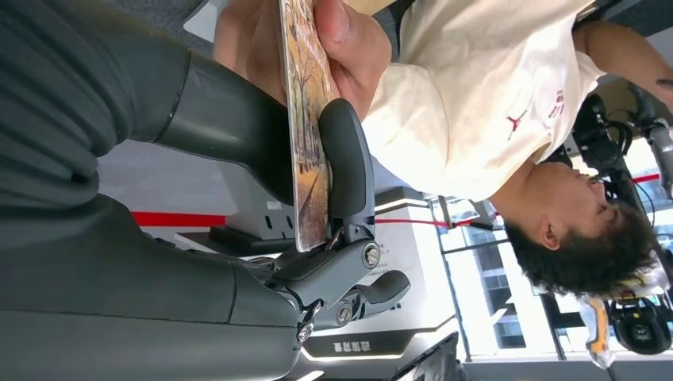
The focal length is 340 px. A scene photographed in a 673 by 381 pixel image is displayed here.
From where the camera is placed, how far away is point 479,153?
19.62 inches

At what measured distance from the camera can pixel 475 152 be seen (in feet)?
1.63
